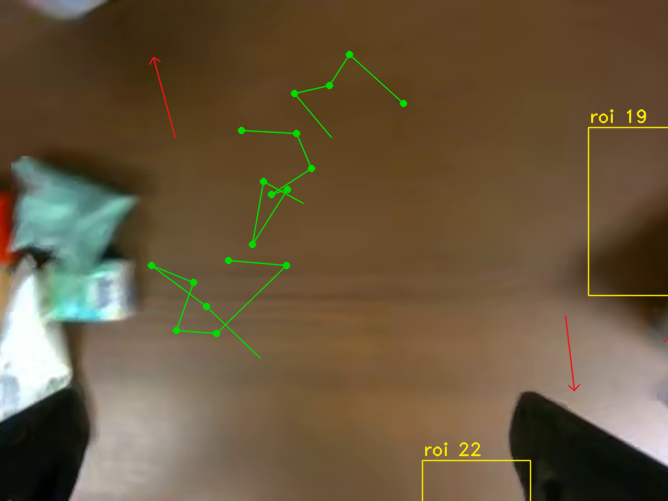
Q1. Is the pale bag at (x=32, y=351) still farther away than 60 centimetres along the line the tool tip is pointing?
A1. no

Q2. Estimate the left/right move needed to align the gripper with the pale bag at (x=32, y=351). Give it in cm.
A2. 24.5 centimetres to the left, roughly.

